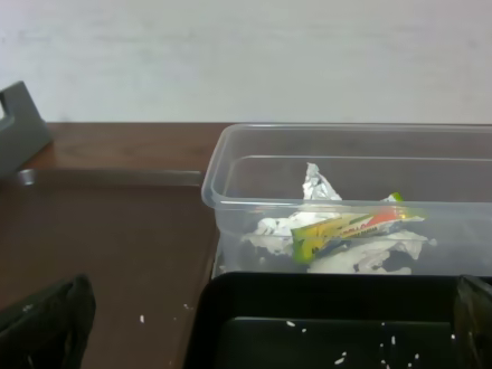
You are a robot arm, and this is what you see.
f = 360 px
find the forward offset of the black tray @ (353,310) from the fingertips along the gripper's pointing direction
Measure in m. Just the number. 0.137
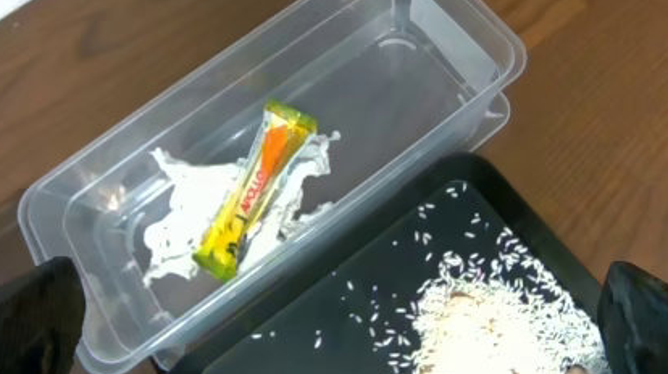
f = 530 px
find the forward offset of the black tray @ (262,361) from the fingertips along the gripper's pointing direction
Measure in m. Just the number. 0.192
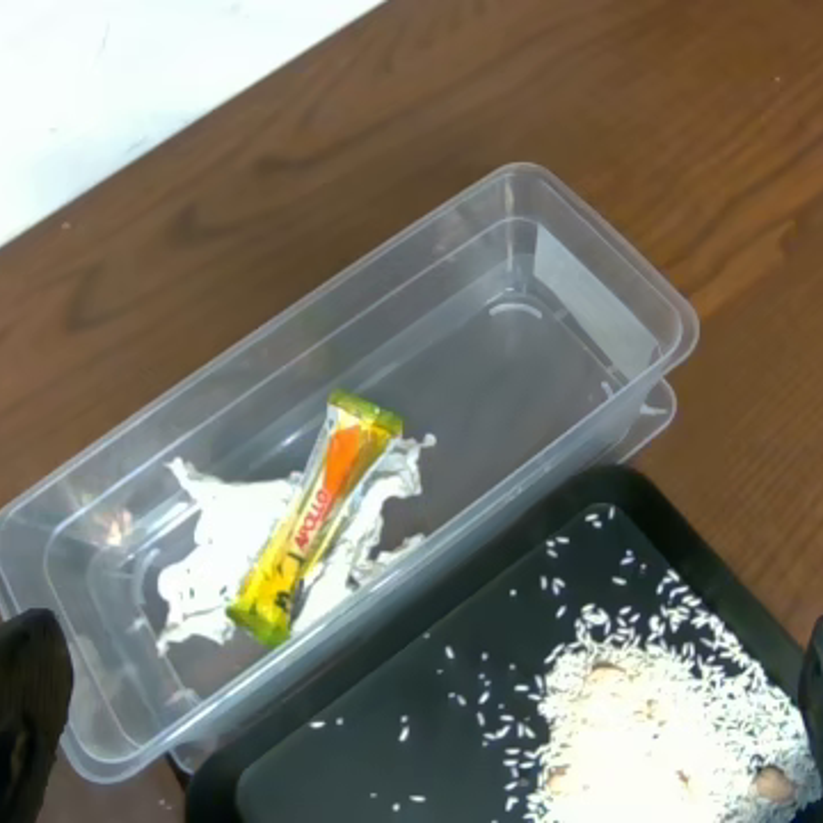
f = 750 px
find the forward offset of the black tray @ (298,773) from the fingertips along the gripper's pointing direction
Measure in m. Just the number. 0.188
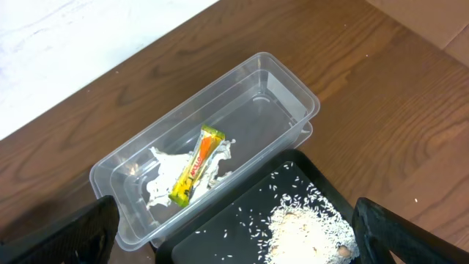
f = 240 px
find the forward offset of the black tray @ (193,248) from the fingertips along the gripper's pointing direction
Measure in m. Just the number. 0.188
